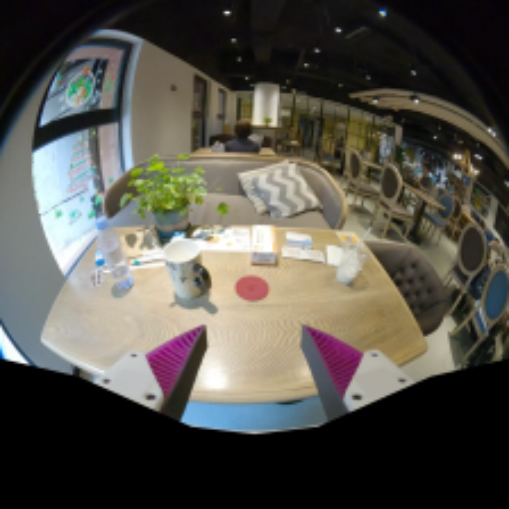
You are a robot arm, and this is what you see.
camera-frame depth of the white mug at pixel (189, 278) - 42.9 centimeters.
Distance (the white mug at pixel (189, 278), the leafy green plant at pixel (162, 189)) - 33.2 centimeters.
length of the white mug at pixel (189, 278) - 13.9 centimeters.
